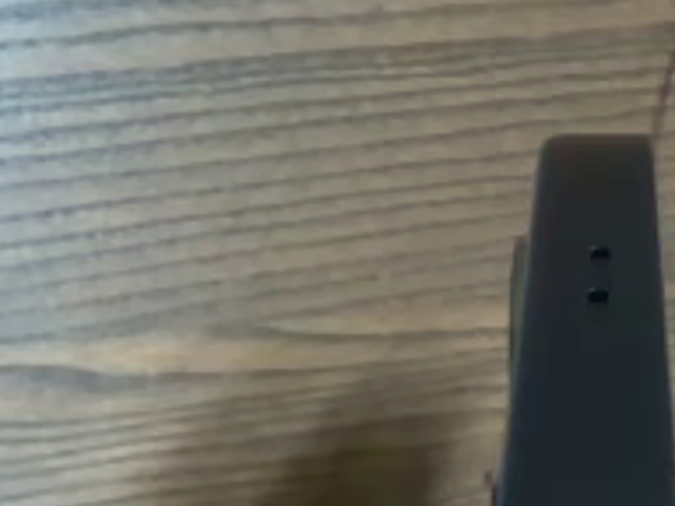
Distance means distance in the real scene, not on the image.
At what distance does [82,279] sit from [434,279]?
122 mm

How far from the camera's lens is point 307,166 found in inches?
14.60

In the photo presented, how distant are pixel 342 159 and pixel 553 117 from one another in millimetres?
94

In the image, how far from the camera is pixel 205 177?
1.158 ft

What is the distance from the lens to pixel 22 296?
0.330 m

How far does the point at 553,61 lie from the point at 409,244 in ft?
0.297

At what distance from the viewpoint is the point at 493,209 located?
1.361 ft

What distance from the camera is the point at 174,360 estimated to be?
357 mm

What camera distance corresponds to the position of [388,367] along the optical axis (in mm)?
402

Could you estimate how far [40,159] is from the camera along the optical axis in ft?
1.072

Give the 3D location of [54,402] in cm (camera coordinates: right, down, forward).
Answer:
(-7.4, 4.1, 33.9)

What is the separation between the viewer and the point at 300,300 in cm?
37.7

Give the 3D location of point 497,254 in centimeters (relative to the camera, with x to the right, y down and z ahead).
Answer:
(5.9, 0.1, 42.0)

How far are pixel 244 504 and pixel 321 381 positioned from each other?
0.045 meters

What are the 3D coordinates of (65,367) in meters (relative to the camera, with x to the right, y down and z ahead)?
(-0.072, 0.031, 0.339)

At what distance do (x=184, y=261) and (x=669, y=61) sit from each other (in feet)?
0.726

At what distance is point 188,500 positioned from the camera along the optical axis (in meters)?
0.367
